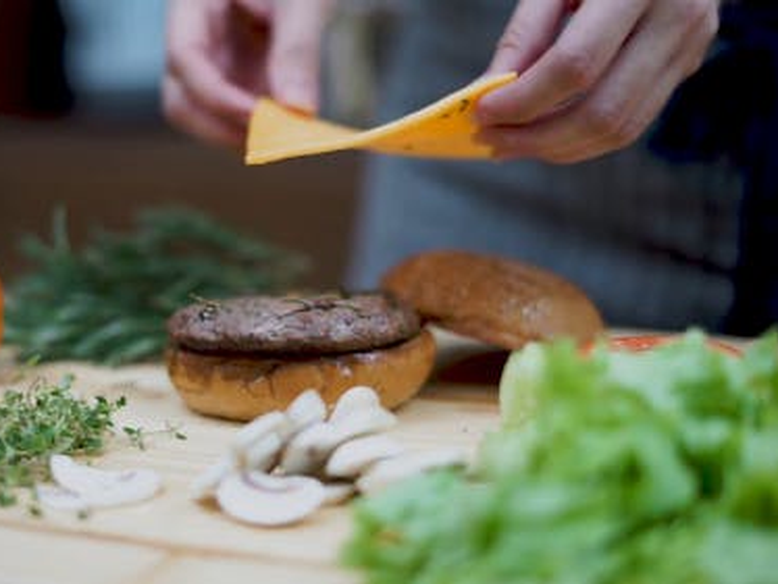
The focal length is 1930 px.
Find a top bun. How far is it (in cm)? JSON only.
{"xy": [494, 298], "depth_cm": 81.2}
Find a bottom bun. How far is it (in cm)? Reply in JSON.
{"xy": [296, 377], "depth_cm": 74.6}
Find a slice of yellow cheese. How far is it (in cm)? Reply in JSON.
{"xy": [385, 138], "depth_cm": 77.2}
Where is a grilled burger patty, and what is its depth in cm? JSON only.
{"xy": [294, 325], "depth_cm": 75.1}
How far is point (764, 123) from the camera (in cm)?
93.6
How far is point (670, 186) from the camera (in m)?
0.990
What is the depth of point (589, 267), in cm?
103.2
